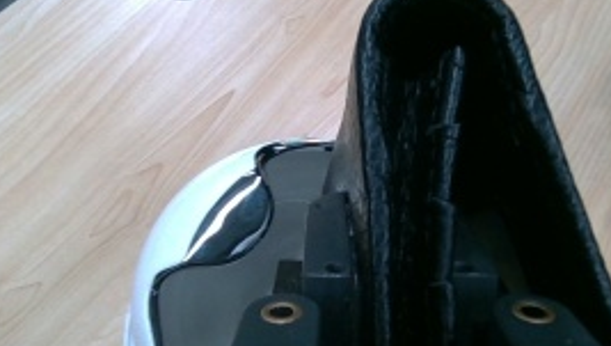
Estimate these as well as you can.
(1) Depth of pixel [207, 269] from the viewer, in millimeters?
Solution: approximately 174 millimeters
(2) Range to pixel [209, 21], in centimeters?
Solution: approximately 37.9 centimeters
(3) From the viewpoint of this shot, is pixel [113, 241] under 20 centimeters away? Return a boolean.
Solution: false
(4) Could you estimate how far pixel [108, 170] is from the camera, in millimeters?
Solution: approximately 322 millimeters
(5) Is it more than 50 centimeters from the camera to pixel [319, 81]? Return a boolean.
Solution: false
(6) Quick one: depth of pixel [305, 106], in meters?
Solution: approximately 0.343 meters
